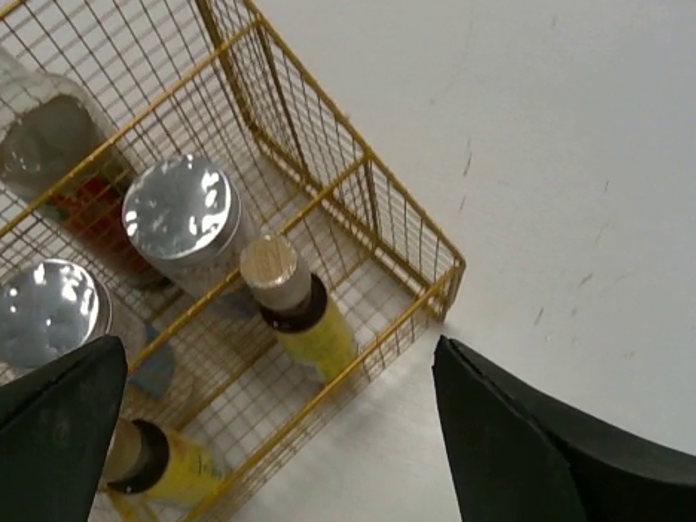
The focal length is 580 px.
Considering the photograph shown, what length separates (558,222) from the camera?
45.8 centimetres

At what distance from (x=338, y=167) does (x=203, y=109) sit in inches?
5.73

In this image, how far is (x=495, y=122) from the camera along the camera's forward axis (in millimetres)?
496

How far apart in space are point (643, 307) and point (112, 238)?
14.35 inches

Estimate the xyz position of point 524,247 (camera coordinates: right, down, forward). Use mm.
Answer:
(133, -10, 453)

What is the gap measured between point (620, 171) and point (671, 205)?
44mm

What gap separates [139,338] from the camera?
0.313m

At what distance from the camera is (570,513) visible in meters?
0.077

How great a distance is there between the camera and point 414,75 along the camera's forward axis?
1.712ft

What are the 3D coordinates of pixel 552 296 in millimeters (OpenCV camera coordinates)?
(149, 27, 437)

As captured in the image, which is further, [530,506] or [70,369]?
[70,369]

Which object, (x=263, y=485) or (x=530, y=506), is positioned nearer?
(x=530, y=506)

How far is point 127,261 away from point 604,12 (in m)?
0.453

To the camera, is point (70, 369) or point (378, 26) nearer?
point (70, 369)

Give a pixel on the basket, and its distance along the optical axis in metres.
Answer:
(423,299), 0.328 metres

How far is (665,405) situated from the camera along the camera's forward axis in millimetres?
402

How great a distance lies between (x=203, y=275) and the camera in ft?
0.971

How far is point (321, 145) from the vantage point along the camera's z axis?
494mm
